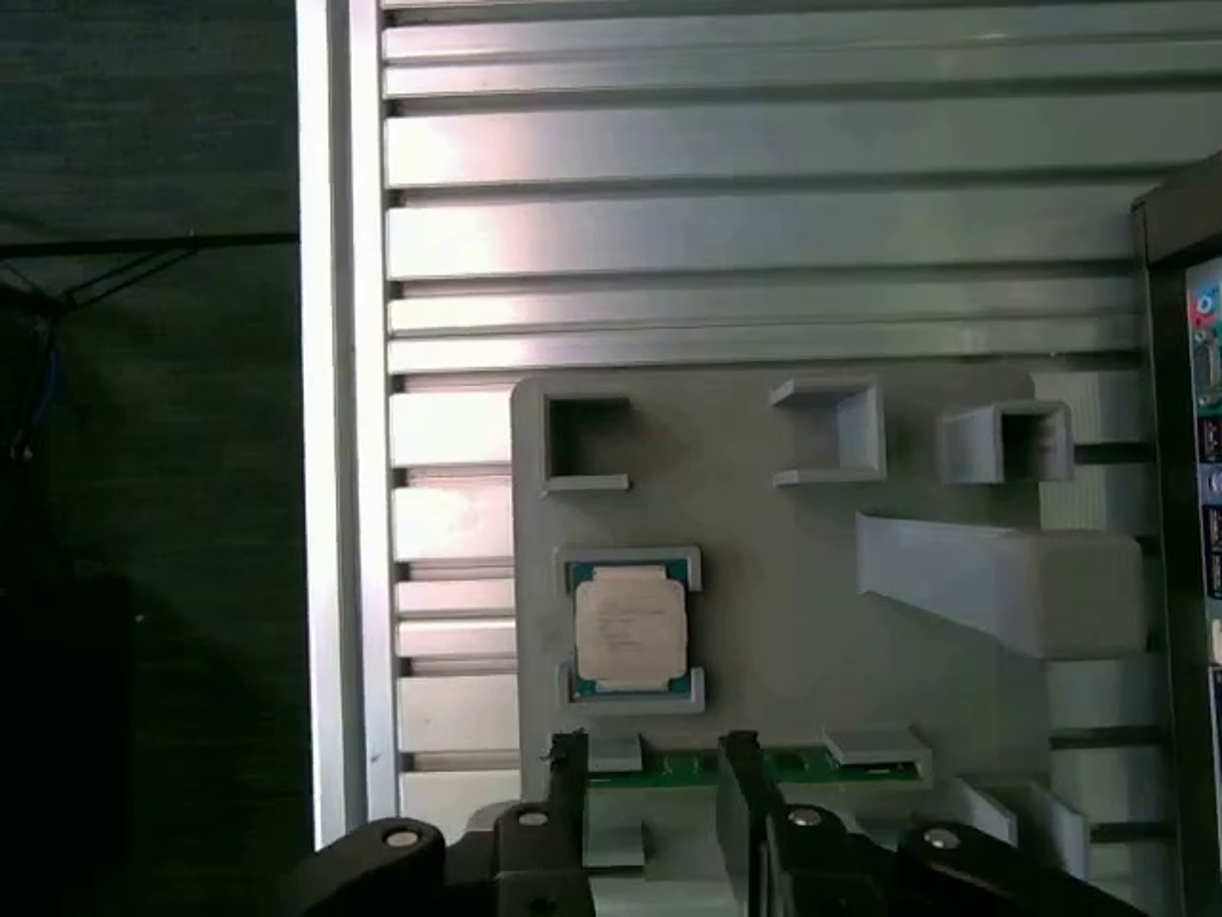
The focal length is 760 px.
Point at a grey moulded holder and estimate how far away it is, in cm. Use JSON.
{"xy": [837, 411], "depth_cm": 31.2}
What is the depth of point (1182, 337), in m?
0.30
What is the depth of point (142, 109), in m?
1.20
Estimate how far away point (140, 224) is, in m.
1.20
